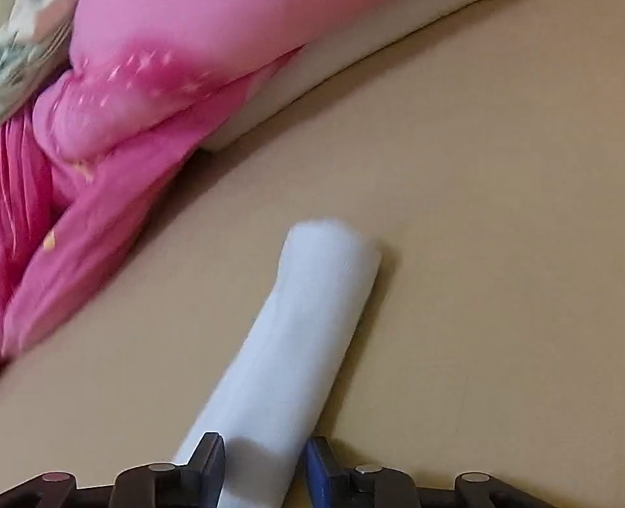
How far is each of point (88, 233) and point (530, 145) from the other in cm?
42.2

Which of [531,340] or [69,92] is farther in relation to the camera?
[69,92]

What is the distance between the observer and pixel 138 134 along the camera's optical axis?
1.347 ft

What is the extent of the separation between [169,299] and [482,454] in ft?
0.91

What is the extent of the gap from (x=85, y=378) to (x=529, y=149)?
0.38m

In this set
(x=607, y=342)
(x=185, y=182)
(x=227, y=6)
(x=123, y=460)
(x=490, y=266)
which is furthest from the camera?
(x=185, y=182)

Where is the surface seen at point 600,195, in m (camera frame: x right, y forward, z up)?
(0.102, 0.149, 0.025)

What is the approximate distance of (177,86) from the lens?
35.2 centimetres

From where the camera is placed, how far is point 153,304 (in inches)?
14.41

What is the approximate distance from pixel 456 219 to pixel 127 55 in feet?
1.00

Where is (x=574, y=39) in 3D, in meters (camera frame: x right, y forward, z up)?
(0.141, 0.213, 0.121)

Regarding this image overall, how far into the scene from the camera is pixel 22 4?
0.48 meters

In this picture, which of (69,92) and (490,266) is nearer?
(490,266)

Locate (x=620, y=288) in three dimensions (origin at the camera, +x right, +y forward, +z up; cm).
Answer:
(9.3, 12.4, -0.6)

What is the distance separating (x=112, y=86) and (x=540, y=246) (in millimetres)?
350

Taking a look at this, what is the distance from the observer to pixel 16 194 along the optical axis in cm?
58.9

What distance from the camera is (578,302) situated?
0.13 metres

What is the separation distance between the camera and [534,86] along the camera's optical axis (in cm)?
21.0

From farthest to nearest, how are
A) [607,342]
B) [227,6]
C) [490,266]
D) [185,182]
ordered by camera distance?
1. [185,182]
2. [227,6]
3. [490,266]
4. [607,342]

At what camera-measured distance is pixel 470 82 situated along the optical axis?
0.25m

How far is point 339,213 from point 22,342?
1.841 feet

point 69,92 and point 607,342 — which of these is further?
point 69,92

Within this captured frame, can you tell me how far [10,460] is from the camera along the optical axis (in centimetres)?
40.5
